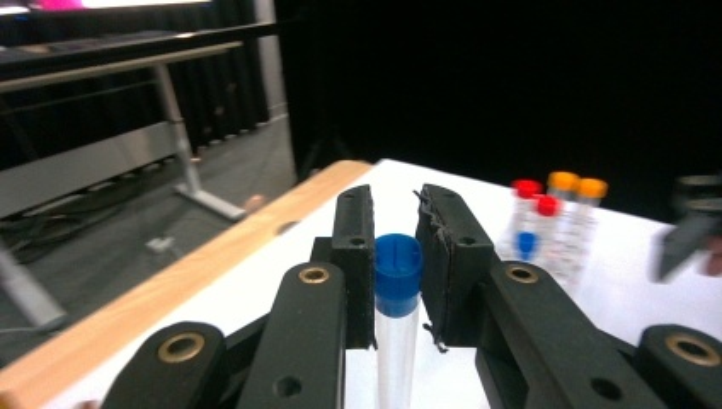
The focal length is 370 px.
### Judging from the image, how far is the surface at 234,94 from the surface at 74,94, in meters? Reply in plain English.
The estimated distance from the surface at 74,94 to the surface at 234,94 is 0.923 m.

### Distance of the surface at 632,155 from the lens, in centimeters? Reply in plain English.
Looking through the camera, the surface at 632,155 is about 84.1 cm away.

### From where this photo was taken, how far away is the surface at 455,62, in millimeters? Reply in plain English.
The surface at 455,62 lies at roughly 1051 mm from the camera.

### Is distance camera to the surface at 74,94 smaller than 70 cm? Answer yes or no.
no

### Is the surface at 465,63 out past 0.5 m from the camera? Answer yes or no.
yes

